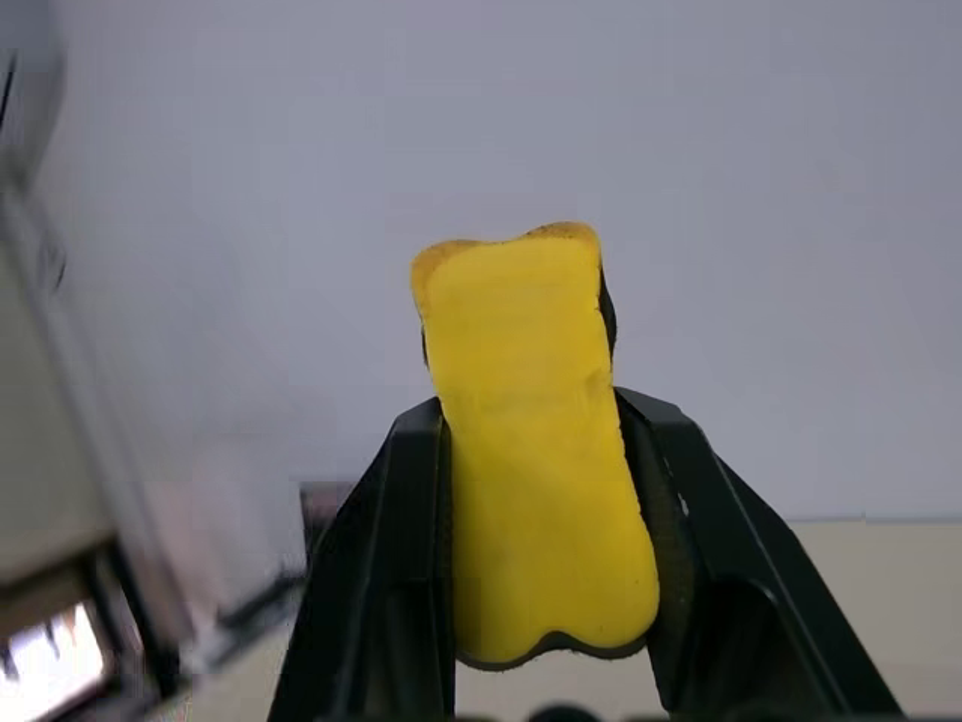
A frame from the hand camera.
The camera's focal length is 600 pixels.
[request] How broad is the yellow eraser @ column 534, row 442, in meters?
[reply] Just about 0.023 m.
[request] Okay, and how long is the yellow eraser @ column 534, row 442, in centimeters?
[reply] It comes to about 5.5 cm.
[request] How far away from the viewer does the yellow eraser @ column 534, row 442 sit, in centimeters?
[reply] It's roughly 7.7 cm from the lens.
